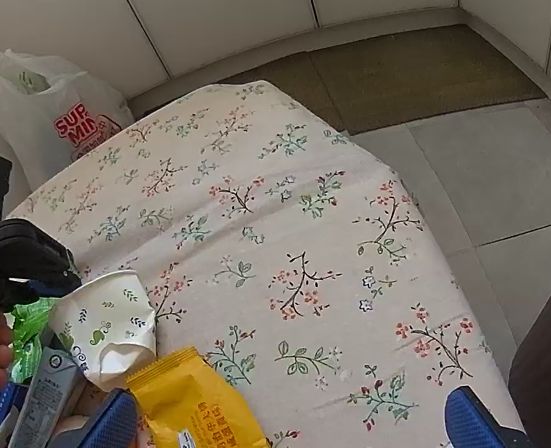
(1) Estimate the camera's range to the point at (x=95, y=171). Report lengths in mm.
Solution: The camera is 459 mm from the point at (x=95, y=171).
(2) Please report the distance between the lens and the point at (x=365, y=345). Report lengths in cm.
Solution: Depth: 23.4 cm.
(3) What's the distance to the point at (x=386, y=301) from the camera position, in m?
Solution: That's 0.248 m.
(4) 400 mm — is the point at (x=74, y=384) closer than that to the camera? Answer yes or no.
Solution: yes
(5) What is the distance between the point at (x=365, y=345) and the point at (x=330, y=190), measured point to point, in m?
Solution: I'd say 0.140 m.
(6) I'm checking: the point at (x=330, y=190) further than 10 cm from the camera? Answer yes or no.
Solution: yes
